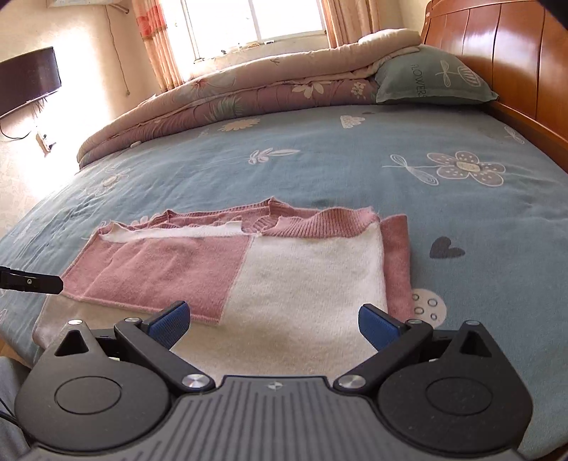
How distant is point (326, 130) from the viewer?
460mm

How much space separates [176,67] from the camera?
80.46 inches

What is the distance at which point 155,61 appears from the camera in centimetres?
199.1

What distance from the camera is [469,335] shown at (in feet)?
0.230

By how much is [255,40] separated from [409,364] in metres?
2.716

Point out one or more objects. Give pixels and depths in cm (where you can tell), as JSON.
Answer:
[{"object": "rolled pink quilt", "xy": [229, 92]}, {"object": "blue flowered bedspread", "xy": [355, 167], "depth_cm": 33.8}, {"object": "grey-green pillow", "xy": [433, 78]}, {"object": "wooden headboard", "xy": [504, 53]}]

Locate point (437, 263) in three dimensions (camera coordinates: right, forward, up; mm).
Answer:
(139, 195, -17)

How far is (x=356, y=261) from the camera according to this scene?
0.674 feet

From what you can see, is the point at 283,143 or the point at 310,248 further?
the point at 283,143

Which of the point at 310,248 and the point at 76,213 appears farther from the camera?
the point at 76,213

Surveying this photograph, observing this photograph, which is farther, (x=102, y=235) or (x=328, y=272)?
(x=102, y=235)

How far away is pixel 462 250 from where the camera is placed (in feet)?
0.644

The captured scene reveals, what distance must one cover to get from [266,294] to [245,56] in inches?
102.24

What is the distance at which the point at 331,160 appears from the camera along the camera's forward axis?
0.365m

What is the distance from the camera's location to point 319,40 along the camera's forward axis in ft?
5.950

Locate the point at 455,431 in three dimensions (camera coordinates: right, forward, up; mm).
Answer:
(36, 33, -37)

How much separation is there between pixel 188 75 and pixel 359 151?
2627 mm

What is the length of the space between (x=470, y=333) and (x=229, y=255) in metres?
0.203
